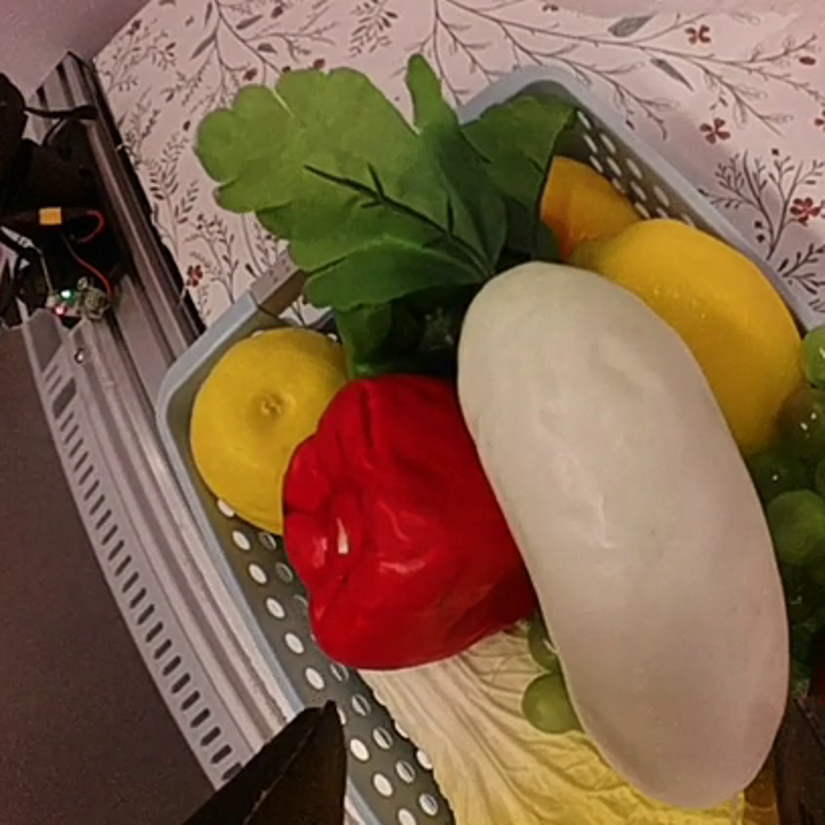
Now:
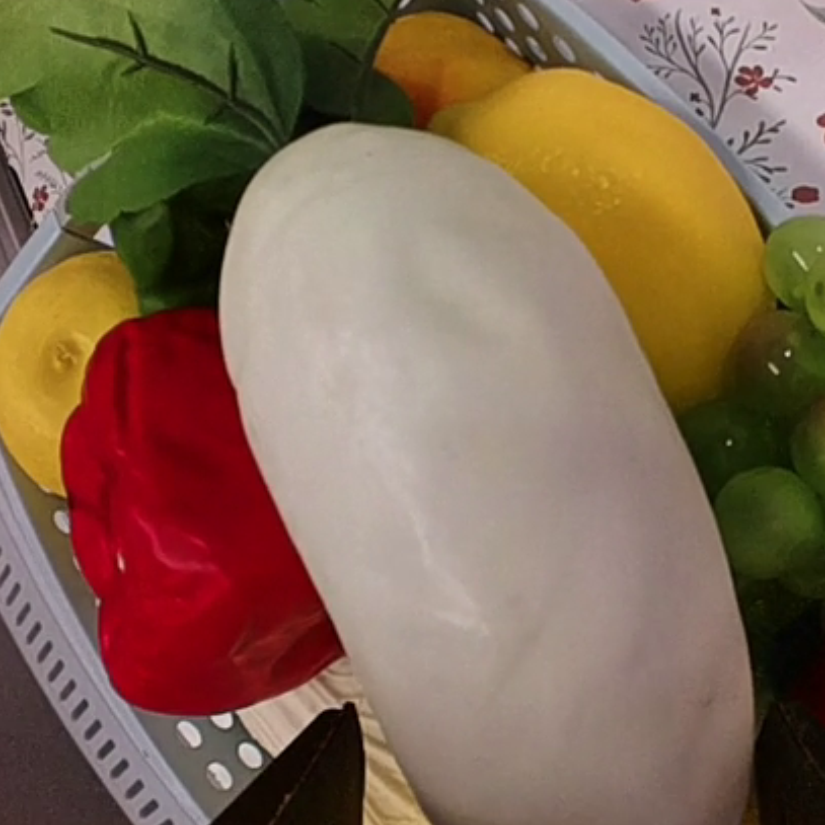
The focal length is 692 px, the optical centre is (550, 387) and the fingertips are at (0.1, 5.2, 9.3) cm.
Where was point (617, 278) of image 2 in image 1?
[704, 365]
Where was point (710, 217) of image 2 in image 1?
[765, 326]
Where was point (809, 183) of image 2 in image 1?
out of view
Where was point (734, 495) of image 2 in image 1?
[777, 506]
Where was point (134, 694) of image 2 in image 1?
[342, 645]
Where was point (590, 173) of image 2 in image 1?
[686, 296]
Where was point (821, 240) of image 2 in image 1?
out of view
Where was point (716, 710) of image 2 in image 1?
[759, 620]
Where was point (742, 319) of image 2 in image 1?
[785, 394]
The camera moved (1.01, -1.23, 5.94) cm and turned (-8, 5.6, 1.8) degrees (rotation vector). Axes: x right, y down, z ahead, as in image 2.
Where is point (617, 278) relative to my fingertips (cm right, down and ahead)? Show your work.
Match in image 1: (704, 365)
Lens distortion: too large to triangulate
Estimated depth ≈ 11.8 cm
Right of the camera = (x - centre x) · depth / focal length = (617 - 550) · 11.8 / 692 = 1.1 cm
Down from the camera = (y - centre y) · depth / focal length = (278 - 387) · 11.8 / 692 = -1.9 cm
Offset = (right, down, depth) - fingertips = (1.1, -1.9, 11.8) - (0.1, 5.2, 9.3) = (1.0, -7.1, 2.5) cm
Between the fingers? no
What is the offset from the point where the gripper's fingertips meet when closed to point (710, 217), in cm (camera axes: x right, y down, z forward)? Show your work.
Match in image 1: (765, 326)
Lens distortion: too large to triangulate
Estimated depth ≈ 11.9 cm
Right of the camera ≈ 2.9 cm
Down from the camera ≈ -3.0 cm
Offset = (right, down, depth) - fingertips = (2.9, -3.0, 11.9) - (0.1, 5.2, 9.3) = (2.8, -8.2, 2.6) cm
Between the fingers? no
